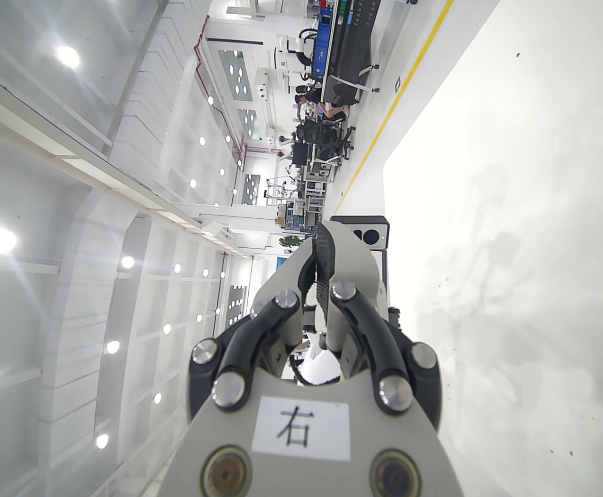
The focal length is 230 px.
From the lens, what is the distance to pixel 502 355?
9.77 inches

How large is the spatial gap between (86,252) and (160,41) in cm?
343.0

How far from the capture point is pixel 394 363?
64 mm

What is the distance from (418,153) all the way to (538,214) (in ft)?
0.948

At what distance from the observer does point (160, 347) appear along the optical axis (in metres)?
4.141

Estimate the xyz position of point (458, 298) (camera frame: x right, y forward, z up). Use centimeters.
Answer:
(23.0, 32.9, -9.4)

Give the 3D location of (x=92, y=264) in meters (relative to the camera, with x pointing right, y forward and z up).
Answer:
(-2.788, 2.791, -0.390)

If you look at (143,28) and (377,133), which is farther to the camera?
(143,28)

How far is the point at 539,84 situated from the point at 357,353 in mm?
330

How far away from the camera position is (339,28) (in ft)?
7.473

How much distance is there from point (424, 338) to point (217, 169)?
20.518ft

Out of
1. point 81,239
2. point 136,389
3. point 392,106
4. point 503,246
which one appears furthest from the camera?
point 136,389

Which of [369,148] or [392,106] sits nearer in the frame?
[392,106]

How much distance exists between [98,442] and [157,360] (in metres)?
1.445

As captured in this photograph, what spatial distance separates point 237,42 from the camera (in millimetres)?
4612

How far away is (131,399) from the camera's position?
338.9 cm

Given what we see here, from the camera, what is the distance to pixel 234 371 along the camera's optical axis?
64 mm

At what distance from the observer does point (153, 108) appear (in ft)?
11.094

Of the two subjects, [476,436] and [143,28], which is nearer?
[476,436]

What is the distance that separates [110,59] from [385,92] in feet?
11.818

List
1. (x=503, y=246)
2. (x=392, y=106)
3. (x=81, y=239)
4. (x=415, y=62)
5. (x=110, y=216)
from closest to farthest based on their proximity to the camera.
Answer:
1. (x=503, y=246)
2. (x=415, y=62)
3. (x=392, y=106)
4. (x=81, y=239)
5. (x=110, y=216)

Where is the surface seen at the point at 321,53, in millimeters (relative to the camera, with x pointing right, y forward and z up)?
(209, 2530, 2083)

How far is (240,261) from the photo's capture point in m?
6.533
